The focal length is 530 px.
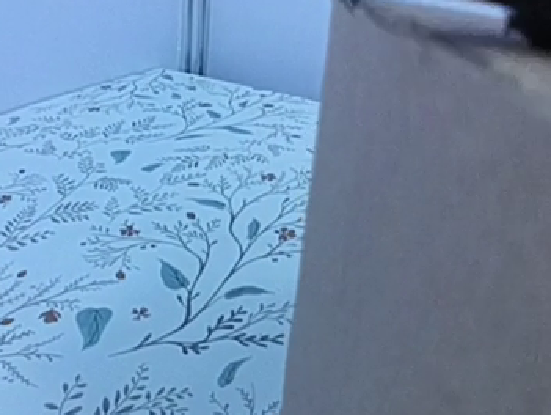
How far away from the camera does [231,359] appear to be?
254 millimetres

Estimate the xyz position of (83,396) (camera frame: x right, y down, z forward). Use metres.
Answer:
(-0.086, 0.085, 0.221)

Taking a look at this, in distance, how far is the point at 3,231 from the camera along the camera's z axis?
334 mm

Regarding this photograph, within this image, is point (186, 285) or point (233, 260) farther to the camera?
point (233, 260)

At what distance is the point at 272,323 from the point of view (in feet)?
0.922

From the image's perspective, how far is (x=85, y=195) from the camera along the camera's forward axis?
0.390 meters

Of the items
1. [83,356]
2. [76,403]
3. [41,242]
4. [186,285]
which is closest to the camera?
[76,403]

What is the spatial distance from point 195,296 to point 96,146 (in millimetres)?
240

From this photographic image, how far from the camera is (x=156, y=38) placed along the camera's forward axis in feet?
2.395

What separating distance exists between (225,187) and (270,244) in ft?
0.289

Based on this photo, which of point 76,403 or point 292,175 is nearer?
point 76,403

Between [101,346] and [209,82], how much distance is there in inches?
20.05

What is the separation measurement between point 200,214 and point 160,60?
17.56 inches

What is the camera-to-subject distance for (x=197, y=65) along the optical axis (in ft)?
2.609

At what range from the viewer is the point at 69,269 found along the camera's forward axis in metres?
0.305

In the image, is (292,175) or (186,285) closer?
(186,285)

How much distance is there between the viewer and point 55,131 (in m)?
0.503

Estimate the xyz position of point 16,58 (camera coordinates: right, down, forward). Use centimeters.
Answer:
(-29.1, -16.9, 54.1)

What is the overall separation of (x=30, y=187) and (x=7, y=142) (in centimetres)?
11.2

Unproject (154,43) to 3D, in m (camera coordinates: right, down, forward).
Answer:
(-0.172, -0.235, 0.729)

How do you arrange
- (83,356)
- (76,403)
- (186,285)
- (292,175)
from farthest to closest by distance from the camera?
1. (292,175)
2. (186,285)
3. (83,356)
4. (76,403)

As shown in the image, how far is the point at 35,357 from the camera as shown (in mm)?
238

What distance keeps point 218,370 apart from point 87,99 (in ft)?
1.499
